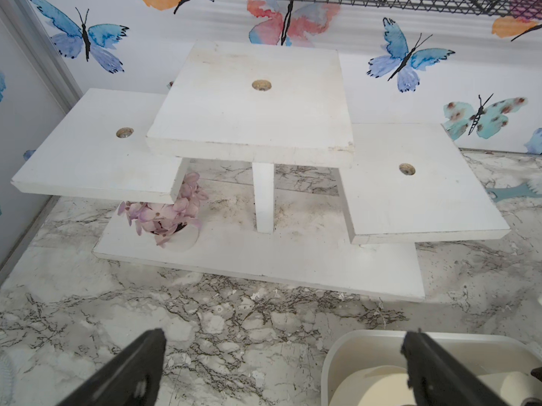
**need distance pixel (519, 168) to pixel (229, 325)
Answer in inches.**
24.9

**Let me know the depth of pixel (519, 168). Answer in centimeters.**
49.8

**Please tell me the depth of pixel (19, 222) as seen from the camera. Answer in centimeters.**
46.1

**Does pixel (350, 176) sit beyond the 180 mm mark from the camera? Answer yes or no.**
Yes.

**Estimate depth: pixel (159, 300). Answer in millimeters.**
350

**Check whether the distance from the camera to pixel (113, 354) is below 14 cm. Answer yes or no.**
No.

